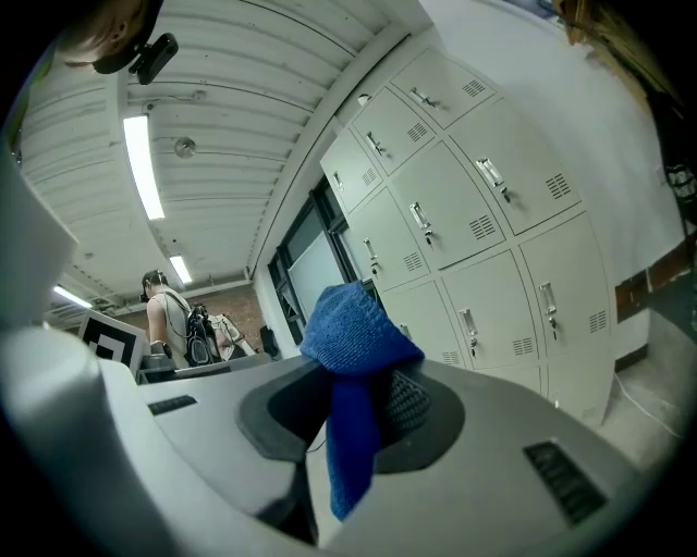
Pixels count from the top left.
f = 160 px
Q: camera to the spot at pixel (301, 379) longer than camera to the spot at pixel (454, 277)? Answer yes or no.
A: no
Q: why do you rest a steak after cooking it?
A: So it keeps its juices
Q: Report the depth value at the spot at pixel (415, 224). (Unit: m)
A: 0.63 metres
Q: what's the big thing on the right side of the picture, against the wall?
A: It's a bank of light-coloured metal lockers with handles and keys.
Q: Of the spot at pixel (256, 345) and the blue knitted cloth near (351, 338), which sits deeper in the scene?
A: the spot at pixel (256, 345)
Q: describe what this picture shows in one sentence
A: A fisheye view from a gripper holding a piece of blue fabric, in a room with lockers along the wall and a person in the background.
Q: Distance of the spot at pixel (271, 323) from the lens? (Unit: m)
A: 3.92 metres
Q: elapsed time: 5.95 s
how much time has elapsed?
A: The elapsed time is 5.95 s.
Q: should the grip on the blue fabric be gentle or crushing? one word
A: Gentle
